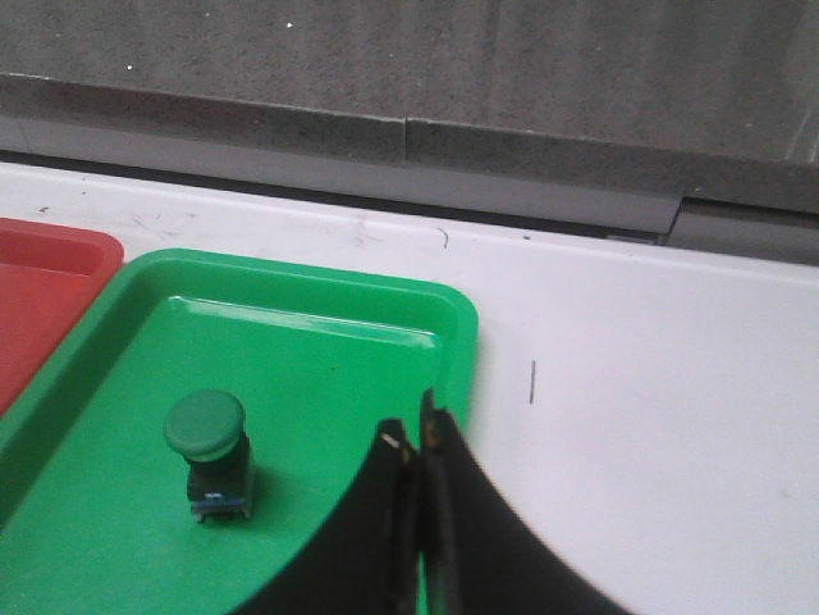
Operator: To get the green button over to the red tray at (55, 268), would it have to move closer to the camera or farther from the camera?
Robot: Farther
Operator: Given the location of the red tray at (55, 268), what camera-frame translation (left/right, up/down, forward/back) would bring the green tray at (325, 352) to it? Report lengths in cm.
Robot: 21.5 cm to the left, 6.1 cm up and 5.3 cm forward
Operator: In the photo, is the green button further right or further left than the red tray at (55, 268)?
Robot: Right
